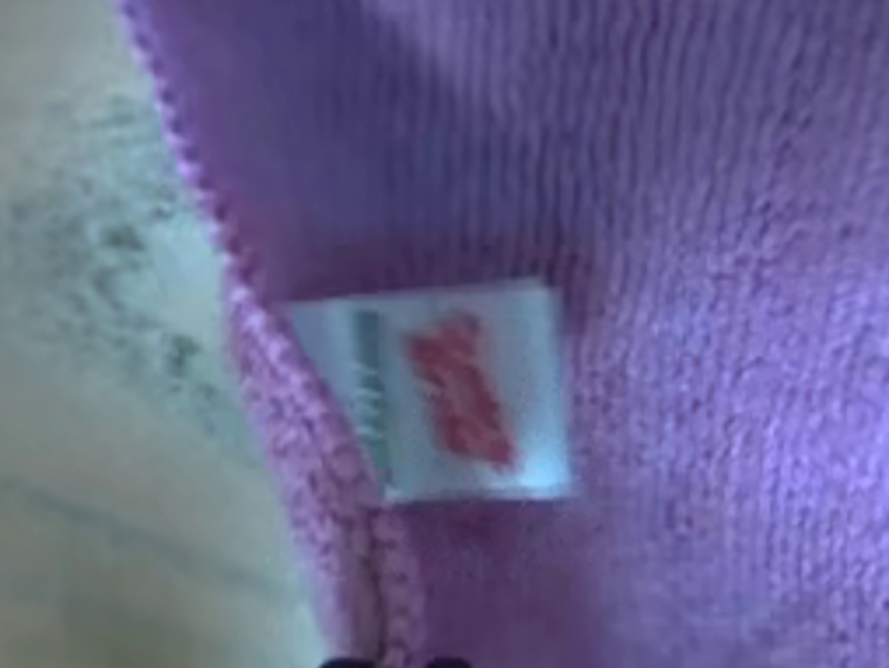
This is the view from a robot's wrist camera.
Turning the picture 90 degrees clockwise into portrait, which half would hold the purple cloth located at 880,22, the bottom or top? bottom
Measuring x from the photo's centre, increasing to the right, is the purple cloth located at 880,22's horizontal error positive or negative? positive
